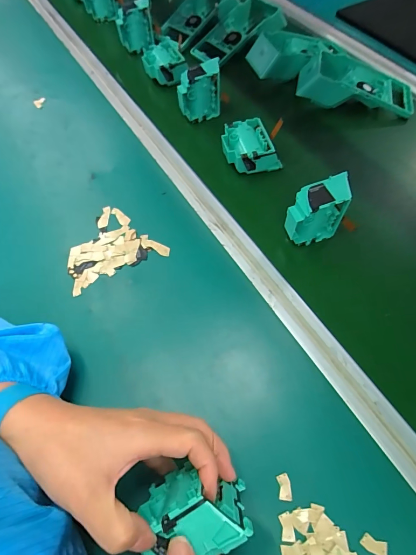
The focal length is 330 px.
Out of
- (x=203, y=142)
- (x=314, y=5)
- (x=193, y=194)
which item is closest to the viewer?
(x=193, y=194)

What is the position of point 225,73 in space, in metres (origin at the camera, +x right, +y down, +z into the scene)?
(0.033, -0.389, 0.627)

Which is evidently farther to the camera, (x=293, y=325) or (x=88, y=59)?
(x=88, y=59)

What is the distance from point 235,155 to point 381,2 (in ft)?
2.106

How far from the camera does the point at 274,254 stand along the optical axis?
0.448 m

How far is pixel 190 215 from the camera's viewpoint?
0.456m

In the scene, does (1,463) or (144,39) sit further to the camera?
(144,39)

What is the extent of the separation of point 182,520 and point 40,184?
1.529 ft

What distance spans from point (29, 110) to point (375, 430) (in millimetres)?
702

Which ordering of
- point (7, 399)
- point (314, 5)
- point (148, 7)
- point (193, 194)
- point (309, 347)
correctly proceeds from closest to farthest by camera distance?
point (7, 399)
point (309, 347)
point (193, 194)
point (148, 7)
point (314, 5)

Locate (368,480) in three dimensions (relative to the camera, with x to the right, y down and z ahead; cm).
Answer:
(14.5, 18.4, 29.8)

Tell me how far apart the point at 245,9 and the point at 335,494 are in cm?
80.9

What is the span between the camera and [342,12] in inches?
28.62

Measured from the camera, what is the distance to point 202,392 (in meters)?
0.351

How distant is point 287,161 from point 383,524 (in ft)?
1.462

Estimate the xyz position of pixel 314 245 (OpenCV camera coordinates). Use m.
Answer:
(0.139, -0.041, 0.429)

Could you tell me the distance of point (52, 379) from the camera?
31.3cm

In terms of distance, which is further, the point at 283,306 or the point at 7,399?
the point at 283,306

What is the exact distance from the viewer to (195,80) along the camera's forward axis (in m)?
0.499

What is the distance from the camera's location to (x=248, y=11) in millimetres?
654

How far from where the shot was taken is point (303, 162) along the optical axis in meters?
0.504

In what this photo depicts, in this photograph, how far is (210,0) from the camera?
695 millimetres

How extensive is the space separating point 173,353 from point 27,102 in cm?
53.6
